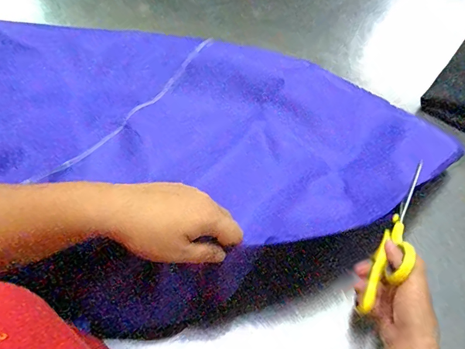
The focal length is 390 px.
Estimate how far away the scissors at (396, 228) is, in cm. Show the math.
Opposite edges: (422, 167), (355, 309)
Actual size across the line of sight ≈ 17.6 cm
Size in pixels = √((422 − 355)² + (309 − 167)²) = 157 px
Depth = focal length × actual size / size in pixels = 390 × 17.6 / 157 = 43.7 cm
